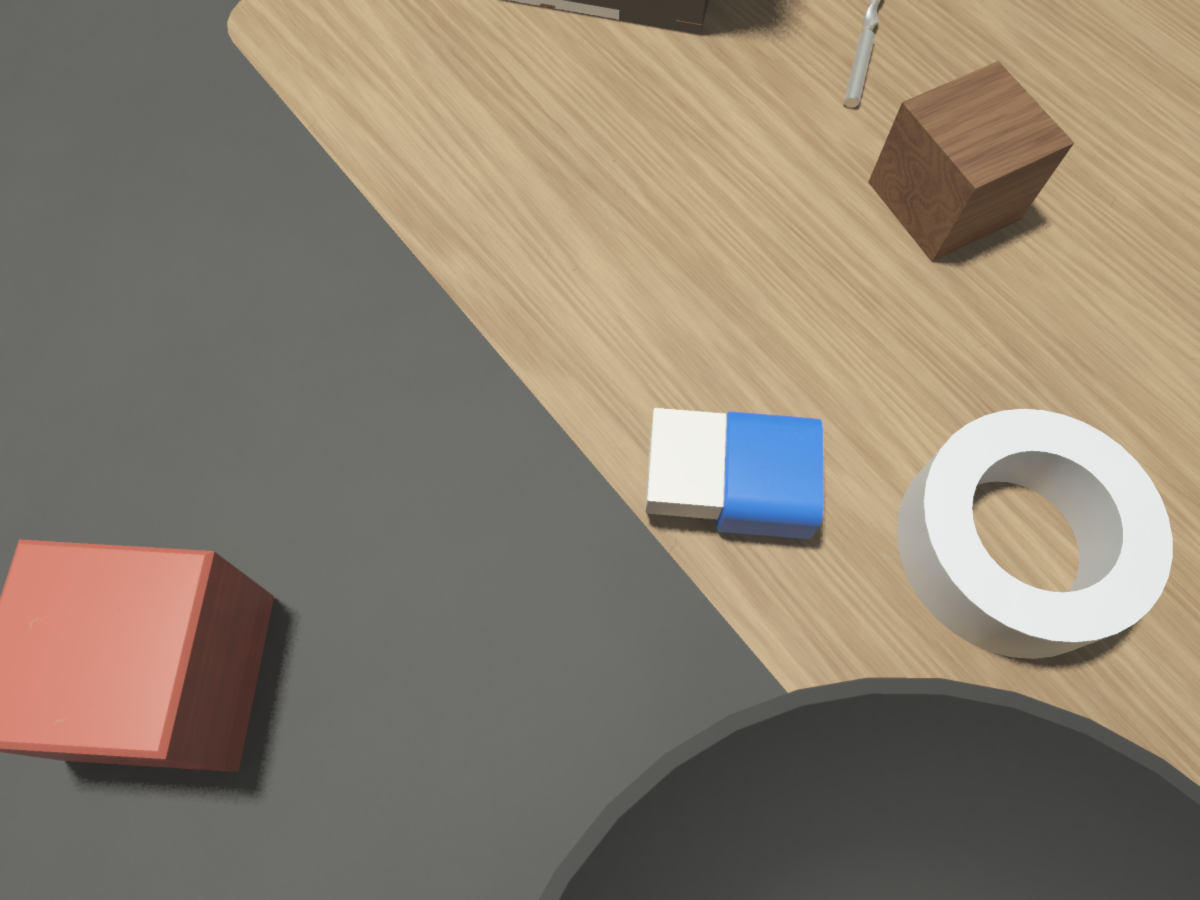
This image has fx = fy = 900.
how far away is the block at (128, 655) from the camera in this shot
A. 9 cm B. 16 cm
B
how far away is the plug at (738, 471) from the camera in this shot
A. 9 cm B. 20 cm C. 4 cm
B
how far away is pixel (517, 163) from the camera in this shot
A. 25 cm B. 17 cm C. 7 cm D. 11 cm
A
how far away is the cube at (967, 159) from the camera in this shot
A. 22 cm B. 5 cm C. 10 cm
A
how far away is pixel (1125, 495) from the camera in this shot
A. 34 cm B. 60 cm C. 20 cm
C
how far away is pixel (655, 460) from the camera in this shot
A. 40 cm B. 10 cm C. 20 cm D. 80 cm
C
Estimate how far from the lens pixel (913, 473) is.
A. 22 cm B. 6 cm C. 11 cm
A
What depth does the camera see pixel (1033, 648) at?
A. 3 cm B. 19 cm C. 10 cm D. 5 cm
B
